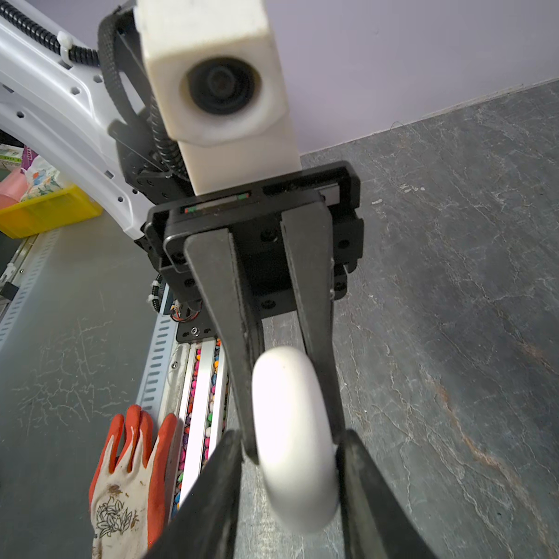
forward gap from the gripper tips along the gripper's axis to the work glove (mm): 147
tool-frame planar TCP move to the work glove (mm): left: 169, down: 270
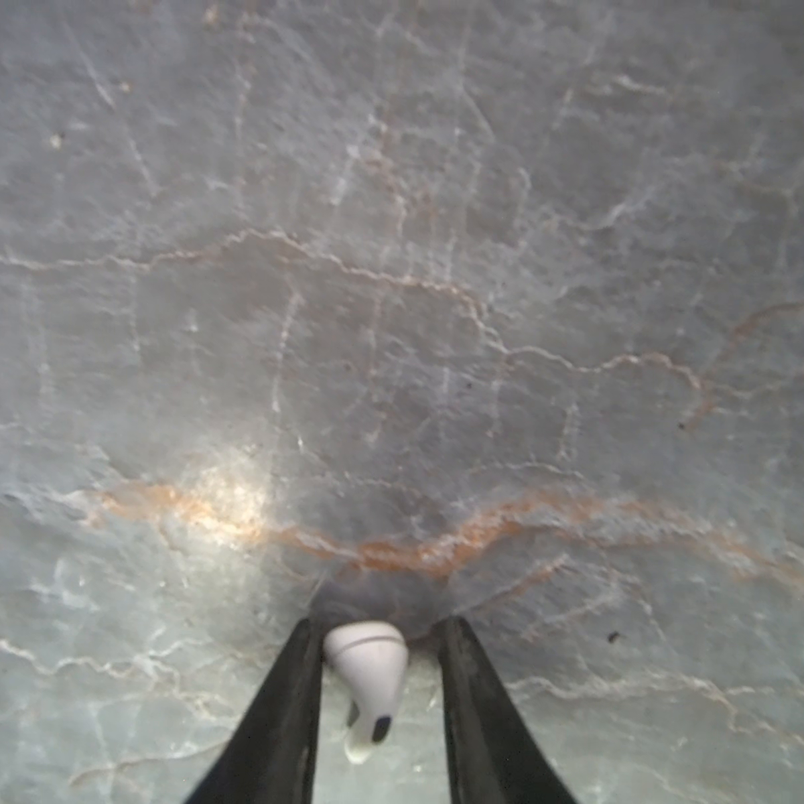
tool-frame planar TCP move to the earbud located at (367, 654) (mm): left: 2, down: 0
